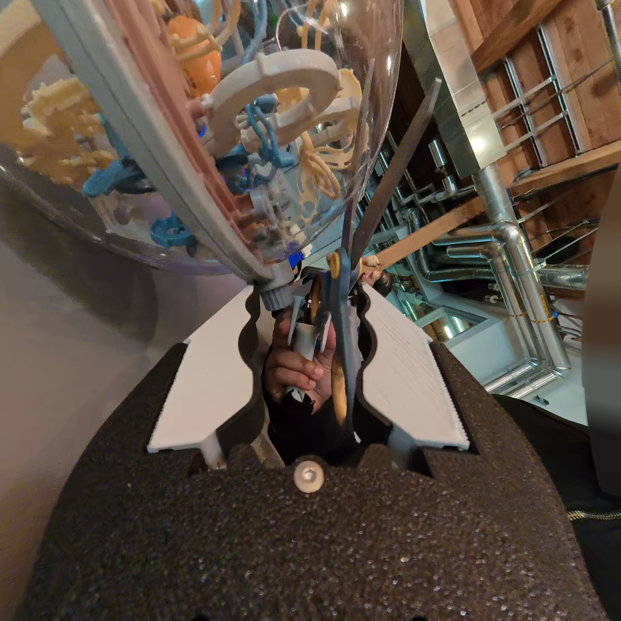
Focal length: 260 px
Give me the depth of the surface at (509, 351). Approximately 298.9 cm.
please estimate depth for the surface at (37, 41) Approximately 6.3 cm.
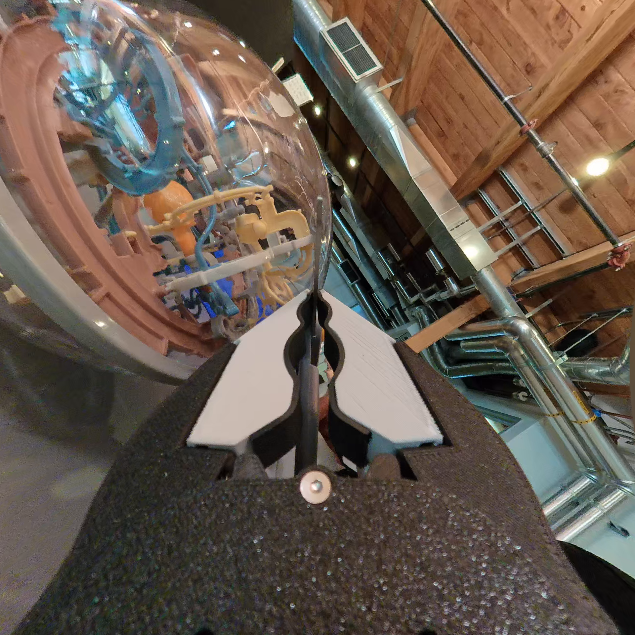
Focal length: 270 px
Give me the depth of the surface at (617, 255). Approximately 172.1 cm.
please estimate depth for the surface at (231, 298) Approximately 13.0 cm.
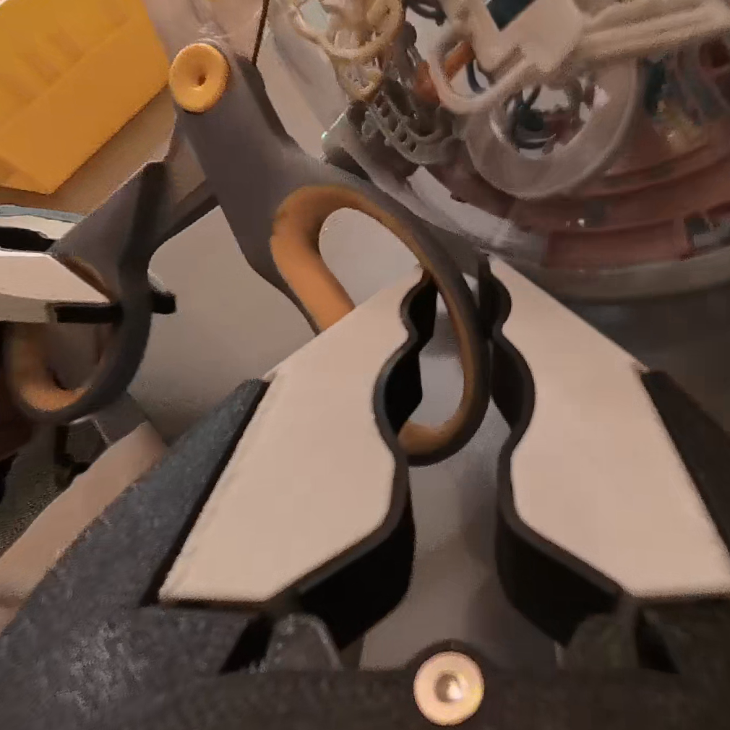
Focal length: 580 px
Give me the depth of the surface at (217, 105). Approximately 13.7 cm.
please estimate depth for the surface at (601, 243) Approximately 11.4 cm.
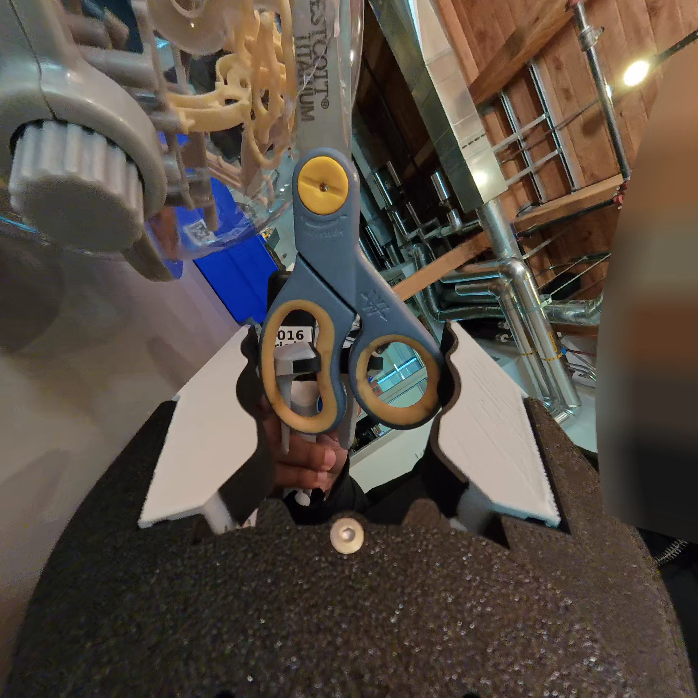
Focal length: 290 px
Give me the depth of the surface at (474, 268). Approximately 291.4 cm.
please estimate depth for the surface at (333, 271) Approximately 10.5 cm.
